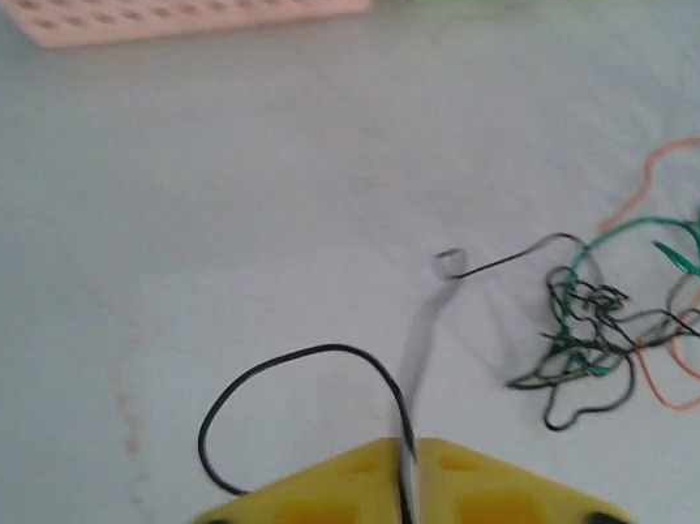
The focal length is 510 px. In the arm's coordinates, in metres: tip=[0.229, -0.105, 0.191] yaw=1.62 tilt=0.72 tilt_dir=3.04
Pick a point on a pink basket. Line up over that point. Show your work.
Pink basket: pixel (63, 3)
Going straight down, the gripper lands at: (365, 429)
Gap right in the picture ≈ -0.153 m
Gap up in the picture ≈ 0.204 m
Picture right, in the arm's axes = (cos(yaw), sin(yaw)) = (cos(1.62), sin(1.62)) = (-0.049, 0.999)
Picture up, in the arm's axes = (-sin(yaw), cos(yaw)) = (-0.999, -0.049)
Move = gap right * picture right + gap up * picture up = -0.153 * (-0.049, 0.999) + 0.204 * (-0.999, -0.049) = (-0.196, -0.163) m
Goal = tip + move = (0.229, -0.105) + (-0.196, -0.163) = (0.033, -0.268) m
Distance to move = sqrt((-0.196)^2 + (-0.163)^2) = 0.255 m
Already lined up (within 0.02 m)? 0.255 >= 0.02, so no
